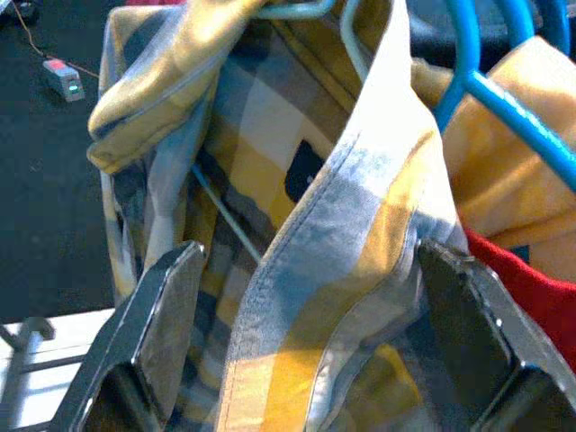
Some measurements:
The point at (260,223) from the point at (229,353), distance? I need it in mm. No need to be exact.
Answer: 71 mm
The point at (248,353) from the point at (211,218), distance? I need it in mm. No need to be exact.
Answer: 94 mm
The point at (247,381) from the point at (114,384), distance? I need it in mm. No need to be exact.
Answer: 61 mm
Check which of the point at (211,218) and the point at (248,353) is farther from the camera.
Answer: the point at (211,218)
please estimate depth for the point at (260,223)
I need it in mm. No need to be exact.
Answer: 174 mm
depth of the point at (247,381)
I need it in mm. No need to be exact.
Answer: 118 mm
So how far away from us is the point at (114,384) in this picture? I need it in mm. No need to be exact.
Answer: 65 mm
